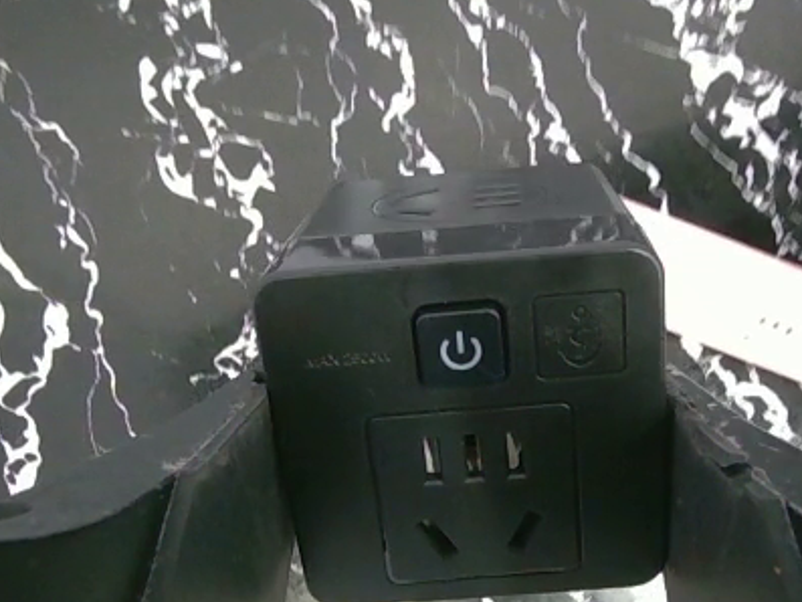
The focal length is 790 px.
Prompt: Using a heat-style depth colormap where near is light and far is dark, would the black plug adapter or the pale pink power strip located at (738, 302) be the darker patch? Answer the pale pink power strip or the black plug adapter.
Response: the pale pink power strip

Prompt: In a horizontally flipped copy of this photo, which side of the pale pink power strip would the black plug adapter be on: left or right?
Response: right

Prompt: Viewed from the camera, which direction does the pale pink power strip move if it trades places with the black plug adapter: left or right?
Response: left

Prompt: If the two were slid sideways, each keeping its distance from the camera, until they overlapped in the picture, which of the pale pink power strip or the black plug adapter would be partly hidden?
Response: the pale pink power strip

